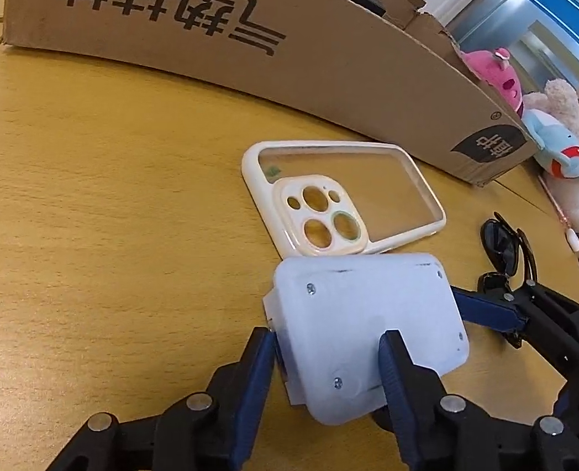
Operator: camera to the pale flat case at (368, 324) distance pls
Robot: About 12.4 cm
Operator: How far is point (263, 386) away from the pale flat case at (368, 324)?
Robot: About 5.0 cm
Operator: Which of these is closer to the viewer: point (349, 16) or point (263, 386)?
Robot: Point (263, 386)
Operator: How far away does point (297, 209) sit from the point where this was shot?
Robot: About 15.5 cm
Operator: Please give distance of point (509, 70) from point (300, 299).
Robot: About 59.1 cm
